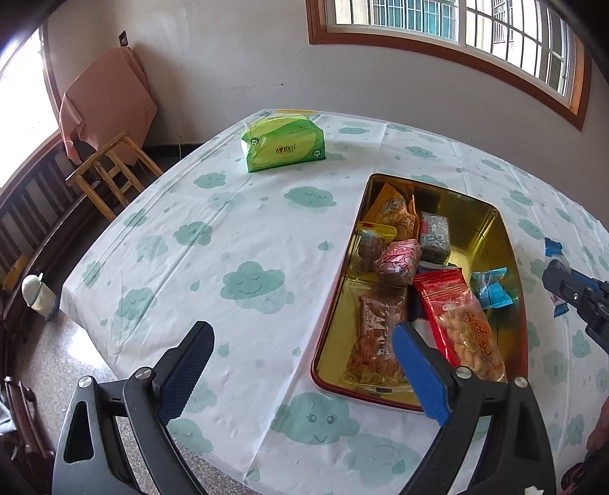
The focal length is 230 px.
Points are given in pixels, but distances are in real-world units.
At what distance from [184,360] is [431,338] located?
0.580 feet

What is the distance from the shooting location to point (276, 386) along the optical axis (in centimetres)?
17.2

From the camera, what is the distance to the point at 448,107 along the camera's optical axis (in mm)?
795

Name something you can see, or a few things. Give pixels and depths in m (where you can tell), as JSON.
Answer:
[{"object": "orange pack", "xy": [393, 209], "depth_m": 0.247}, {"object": "red bag", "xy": [460, 324], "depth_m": 0.138}, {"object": "grey block", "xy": [433, 236], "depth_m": 0.220}, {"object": "clear bag", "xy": [376, 335]}, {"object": "small blue candy", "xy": [492, 291], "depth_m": 0.173}, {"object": "desk", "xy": [244, 229], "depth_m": 0.286}]

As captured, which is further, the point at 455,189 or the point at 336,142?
the point at 336,142

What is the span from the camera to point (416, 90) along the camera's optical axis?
815mm

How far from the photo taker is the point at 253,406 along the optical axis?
6.36 inches

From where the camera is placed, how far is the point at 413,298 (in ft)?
0.63

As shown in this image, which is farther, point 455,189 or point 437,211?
point 455,189

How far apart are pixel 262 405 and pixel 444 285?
0.606ft

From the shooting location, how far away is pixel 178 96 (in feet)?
4.49

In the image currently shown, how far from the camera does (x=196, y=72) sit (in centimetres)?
116.4

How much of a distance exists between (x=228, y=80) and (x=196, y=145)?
713 mm

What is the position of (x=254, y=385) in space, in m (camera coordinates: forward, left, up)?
(0.172, 0.040, -0.106)

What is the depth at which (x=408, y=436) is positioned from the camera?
0.13 m

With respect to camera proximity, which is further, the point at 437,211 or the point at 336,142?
the point at 336,142

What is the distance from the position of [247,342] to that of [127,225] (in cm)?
31.7

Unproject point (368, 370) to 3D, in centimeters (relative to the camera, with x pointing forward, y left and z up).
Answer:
(15.5, -4.8, -8.2)
